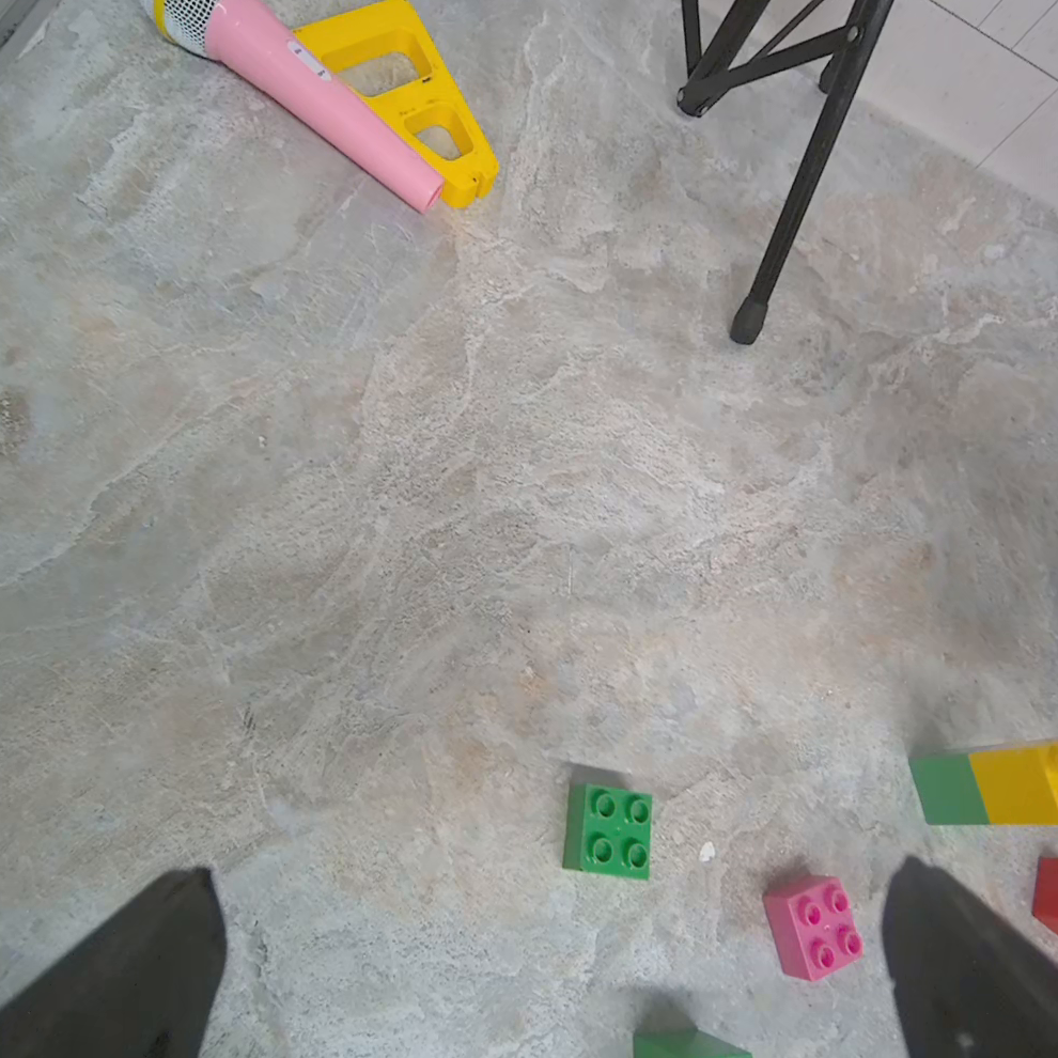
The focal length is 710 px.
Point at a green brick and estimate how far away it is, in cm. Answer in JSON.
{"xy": [608, 844], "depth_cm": 29.2}
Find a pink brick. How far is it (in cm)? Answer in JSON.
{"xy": [808, 906], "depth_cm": 31.2}
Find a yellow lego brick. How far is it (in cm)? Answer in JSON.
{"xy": [1028, 778], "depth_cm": 34.2}
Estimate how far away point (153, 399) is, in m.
0.31
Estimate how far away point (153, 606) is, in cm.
27.9
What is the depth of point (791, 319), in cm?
46.7
